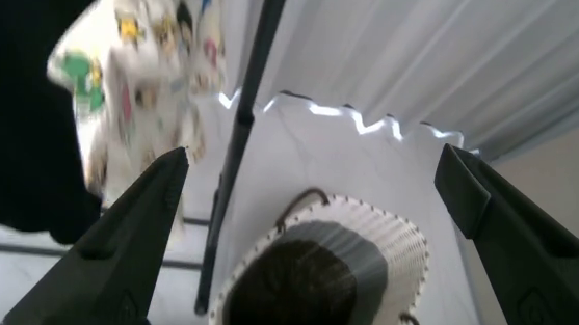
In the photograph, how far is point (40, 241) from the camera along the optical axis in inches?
37.59

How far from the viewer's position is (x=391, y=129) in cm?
153.7

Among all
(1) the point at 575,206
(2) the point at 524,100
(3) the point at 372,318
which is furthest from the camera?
(2) the point at 524,100

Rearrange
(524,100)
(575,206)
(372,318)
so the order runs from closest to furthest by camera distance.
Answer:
(372,318) < (575,206) < (524,100)

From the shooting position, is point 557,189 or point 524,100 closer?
point 557,189

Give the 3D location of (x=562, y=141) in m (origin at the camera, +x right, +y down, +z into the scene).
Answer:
(0.896, -0.068, 1.090)

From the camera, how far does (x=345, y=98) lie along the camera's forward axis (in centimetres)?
142.6

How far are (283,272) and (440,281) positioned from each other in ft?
2.018

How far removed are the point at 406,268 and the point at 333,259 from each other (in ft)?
0.857

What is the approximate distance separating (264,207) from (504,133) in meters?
1.113

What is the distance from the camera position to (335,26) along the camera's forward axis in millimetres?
1088

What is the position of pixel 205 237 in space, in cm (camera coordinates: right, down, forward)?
(-27.6, 24.4, 109.5)

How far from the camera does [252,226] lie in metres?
1.158

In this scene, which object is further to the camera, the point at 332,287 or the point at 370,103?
the point at 370,103

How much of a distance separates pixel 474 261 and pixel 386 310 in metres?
0.702

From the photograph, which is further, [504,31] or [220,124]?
[220,124]

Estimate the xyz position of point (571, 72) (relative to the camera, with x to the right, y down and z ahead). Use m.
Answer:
(0.990, -0.318, 1.168)

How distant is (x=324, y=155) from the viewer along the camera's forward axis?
54.13 inches

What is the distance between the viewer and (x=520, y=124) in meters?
1.403

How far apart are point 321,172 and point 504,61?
756 millimetres

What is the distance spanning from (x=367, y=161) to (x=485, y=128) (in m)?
0.593

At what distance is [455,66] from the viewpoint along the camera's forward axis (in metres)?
1.192

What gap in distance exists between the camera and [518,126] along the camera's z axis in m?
1.415
